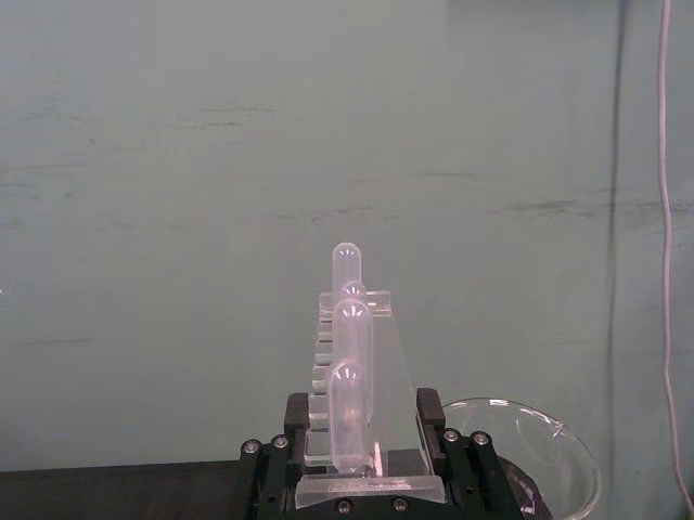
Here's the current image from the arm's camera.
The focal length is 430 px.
**between point (x=26, y=83) and point (x=511, y=306) which is further from camera**
Measured from the camera, the farther of point (x=26, y=83) and point (x=511, y=306) is point (x=511, y=306).

**Please tell me whether point (x=54, y=372) or point (x=513, y=416) is farther from the camera.**
Between point (x=513, y=416) and point (x=54, y=372), the one that lies farther from the camera is point (x=54, y=372).

**Point (x=31, y=463) is how far from the camera in m?**
The depth of point (x=31, y=463) is 0.719m.

**Please report the distance between the lens and point (x=561, y=182). In m, please.**
Looking through the camera, point (x=561, y=182) is about 0.591m away.

**Between point (x=513, y=416) and point (x=561, y=182), how far is it in m?**
Taking depth into account, point (x=561, y=182) and point (x=513, y=416) are 0.433m apart.

